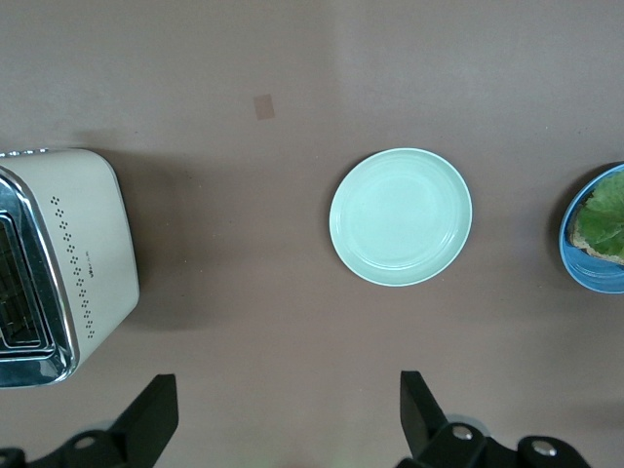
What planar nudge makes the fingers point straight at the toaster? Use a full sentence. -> The gripper is lined up with the toaster once it moves 10 inches to the left and 0 inches up.
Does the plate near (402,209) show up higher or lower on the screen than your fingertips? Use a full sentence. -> The plate near (402,209) is higher in the frame.
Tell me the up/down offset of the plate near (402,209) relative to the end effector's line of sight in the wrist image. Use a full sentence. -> In the eye-in-hand camera, the up/down gap between the gripper's aim and the plate near (402,209) is 3 inches up.
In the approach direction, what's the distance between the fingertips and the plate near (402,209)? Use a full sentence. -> The approach depth from the fingertips to the plate near (402,209) is about 15 inches.
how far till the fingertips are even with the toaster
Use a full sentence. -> Moving straight along its axis, the tool tip reaches the level of the toaster after 9 inches.
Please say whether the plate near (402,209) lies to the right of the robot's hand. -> Yep.
